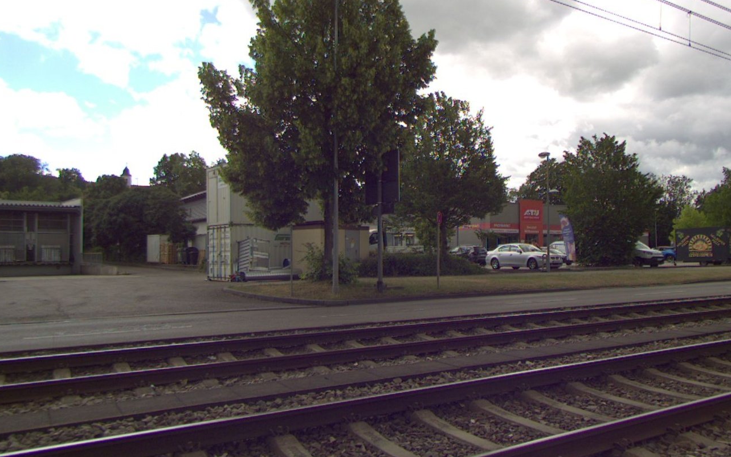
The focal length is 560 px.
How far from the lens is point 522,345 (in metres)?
7.79

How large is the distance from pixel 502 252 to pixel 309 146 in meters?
18.8

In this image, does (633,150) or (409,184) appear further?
(633,150)

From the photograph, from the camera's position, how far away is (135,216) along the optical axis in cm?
5284

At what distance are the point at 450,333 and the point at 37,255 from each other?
51193 millimetres

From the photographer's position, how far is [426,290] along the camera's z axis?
63.1 feet

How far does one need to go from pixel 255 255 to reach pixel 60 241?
33462 mm

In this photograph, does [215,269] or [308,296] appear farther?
[215,269]

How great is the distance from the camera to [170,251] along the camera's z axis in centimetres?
4901

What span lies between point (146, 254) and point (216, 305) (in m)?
39.7

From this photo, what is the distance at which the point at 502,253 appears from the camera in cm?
3233

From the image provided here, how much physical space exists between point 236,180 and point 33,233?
40792 mm

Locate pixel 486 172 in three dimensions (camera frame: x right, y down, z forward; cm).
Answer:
(602, -266, 2821)

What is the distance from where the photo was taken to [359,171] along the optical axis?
68.1 ft

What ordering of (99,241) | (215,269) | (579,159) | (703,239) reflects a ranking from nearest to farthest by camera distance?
1. (215,269)
2. (579,159)
3. (703,239)
4. (99,241)

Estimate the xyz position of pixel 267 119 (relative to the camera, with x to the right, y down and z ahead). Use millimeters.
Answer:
(-3097, -3302, 17691)

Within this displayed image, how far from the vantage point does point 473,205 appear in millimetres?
26880

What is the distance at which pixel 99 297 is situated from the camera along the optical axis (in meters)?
17.1

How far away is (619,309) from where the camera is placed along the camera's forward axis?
12230mm

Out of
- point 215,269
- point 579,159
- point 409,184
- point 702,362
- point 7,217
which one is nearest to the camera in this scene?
point 702,362

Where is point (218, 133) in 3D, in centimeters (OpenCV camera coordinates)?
(-459, -287, 1745)

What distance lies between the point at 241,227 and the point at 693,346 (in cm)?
2164

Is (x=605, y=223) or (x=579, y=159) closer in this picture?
(x=605, y=223)
